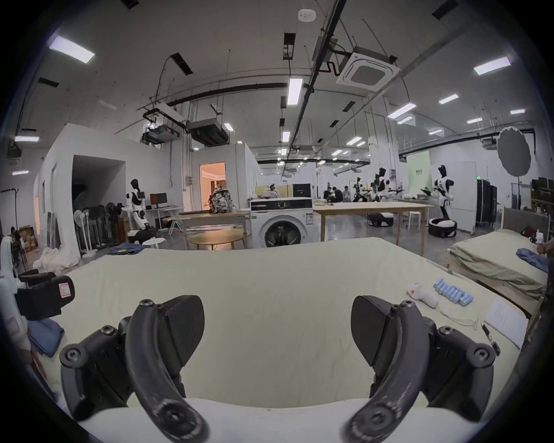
quick q: the point at (x=356, y=234) farther from cam than the point at (x=344, y=207)? -> Yes
camera to the point at (x=414, y=270) distance pls -> 0.52 m
Looking at this photo, what's the depth of the point at (x=335, y=90)? -> 4.89 m
So how far away from us is the point at (x=234, y=339) in this picture? -> 0.32 m
In this picture, how far from the camera is the point at (x=238, y=309)? -> 0.44 m
distance camera the point at (x=146, y=141) -> 4.28 m
